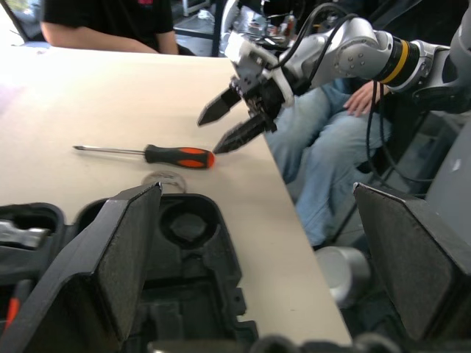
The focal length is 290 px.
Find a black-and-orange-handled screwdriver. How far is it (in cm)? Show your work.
Pixel: (187, 157)
Edge pixels: (78, 145), (214, 160)
Apparent size = sqrt((214 - 78)^2 + (160 - 145)^2) = 137 px
True size ≈ 18.4 cm
Depth = focal length * true size / apparent size = 290 * 18.4 / 137 = 38.9 cm
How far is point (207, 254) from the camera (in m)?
0.265
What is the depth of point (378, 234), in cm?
8.8
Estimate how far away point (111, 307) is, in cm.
6.3
